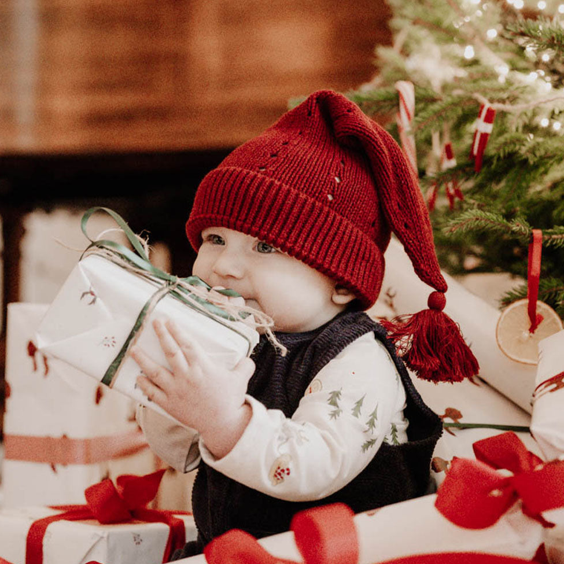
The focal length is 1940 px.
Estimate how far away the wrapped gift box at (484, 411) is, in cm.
161.2
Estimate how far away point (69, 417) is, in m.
1.820
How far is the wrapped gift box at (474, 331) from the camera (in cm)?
166.0
